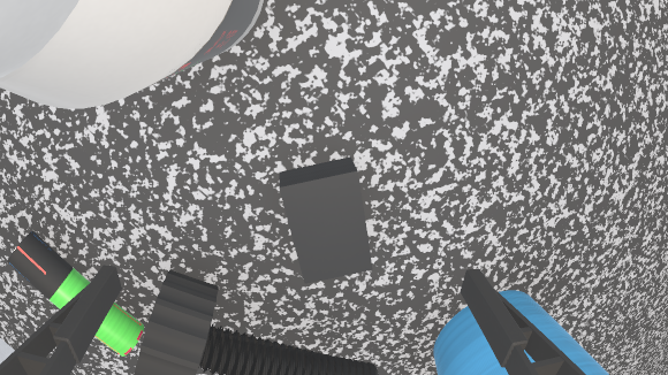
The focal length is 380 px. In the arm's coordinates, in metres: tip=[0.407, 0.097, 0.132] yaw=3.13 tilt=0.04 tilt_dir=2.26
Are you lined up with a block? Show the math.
Block: at (326, 219)
Going straight down, the gripper lands at: (289, 228)
Error right in the image ~ 0.012 m
Error up in the image ~ 0.011 m
Image right, in the arm's axes = (cos(yaw), sin(yaw)) = (cos(3.13), sin(3.13)) = (-1.000, 0.012)
Image up, in the arm's axes = (-sin(yaw), cos(yaw)) = (-0.012, -1.000)
Move = error right * image right + error up * image up = 0.012 * (-1.000, 0.012) + 0.011 * (-0.012, -1.000) = (-0.012, -0.011) m
Goal = tip + move = (0.407, 0.097) + (-0.012, -0.011) = (0.395, 0.086) m
Distance to move = sqrt((-0.012)**2 + (-0.011)**2) = 0.016 m
Lined up (within 0.02 m)? 0.016 < 0.02, so yes
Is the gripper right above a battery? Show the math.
Battery: at (66, 285)
Going straight down, the gripper lands at: (289, 228)
Error right in the image ~ -0.091 m
Error up in the image ~ -0.021 m
Image right, in the arm's axes = (cos(yaw), sin(yaw)) = (cos(3.13), sin(3.13)) = (-1.000, 0.012)
Image up, in the arm's axes = (-sin(yaw), cos(yaw)) = (-0.012, -1.000)
Move = error right * image right + error up * image up = -0.091 * (-1.000, 0.012) + (-0.021) * (-0.012, -1.000) = (0.091, 0.020) m
Goal = tip + move = (0.407, 0.097) + (0.091, 0.020) = (0.498, 0.117) m
Distance to move = sqrt(0.091**2 + 0.020**2) = 0.093 m
Lined up (within 0.02 m)? 0.093 >= 0.02, so no
